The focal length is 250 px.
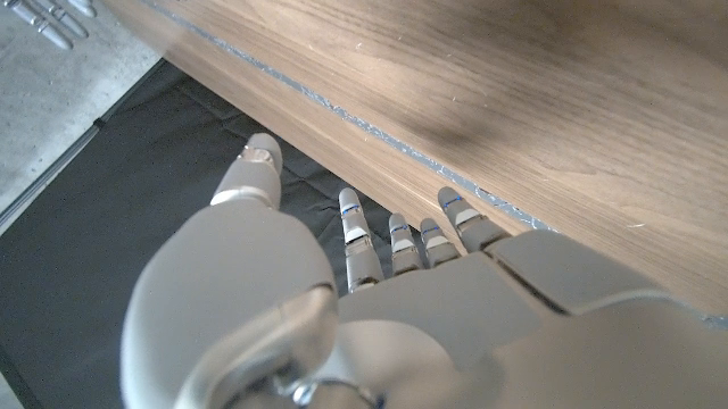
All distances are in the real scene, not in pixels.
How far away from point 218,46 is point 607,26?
45.4 cm

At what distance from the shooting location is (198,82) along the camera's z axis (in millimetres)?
728

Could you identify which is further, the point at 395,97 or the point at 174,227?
the point at 174,227

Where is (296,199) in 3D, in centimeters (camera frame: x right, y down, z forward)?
(-14.5, -2.5, 59.0)

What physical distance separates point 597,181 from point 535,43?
93mm

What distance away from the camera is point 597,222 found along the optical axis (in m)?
0.183

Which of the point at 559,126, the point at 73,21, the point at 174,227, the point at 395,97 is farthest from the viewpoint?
the point at 174,227

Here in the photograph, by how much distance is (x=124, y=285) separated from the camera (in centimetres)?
61.8

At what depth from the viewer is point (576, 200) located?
18.0cm

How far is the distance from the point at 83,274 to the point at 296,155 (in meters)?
0.613

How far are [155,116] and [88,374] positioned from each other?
2.017 feet

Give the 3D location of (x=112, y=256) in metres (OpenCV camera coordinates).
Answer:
(-0.624, 0.105, 0.641)

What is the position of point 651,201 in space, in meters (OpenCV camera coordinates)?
(0.168, -0.005, 0.146)

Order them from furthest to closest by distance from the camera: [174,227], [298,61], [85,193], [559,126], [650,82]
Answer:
[85,193], [174,227], [298,61], [559,126], [650,82]

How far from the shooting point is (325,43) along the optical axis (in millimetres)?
218

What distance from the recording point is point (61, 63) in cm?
69.2

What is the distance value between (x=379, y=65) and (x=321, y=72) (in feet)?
0.287

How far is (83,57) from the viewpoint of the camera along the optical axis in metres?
0.719

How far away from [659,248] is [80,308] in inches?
39.91

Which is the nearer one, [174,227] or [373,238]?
[373,238]

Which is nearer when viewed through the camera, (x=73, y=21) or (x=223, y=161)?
(x=73, y=21)

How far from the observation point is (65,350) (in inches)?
23.85

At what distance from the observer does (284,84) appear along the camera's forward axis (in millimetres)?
345
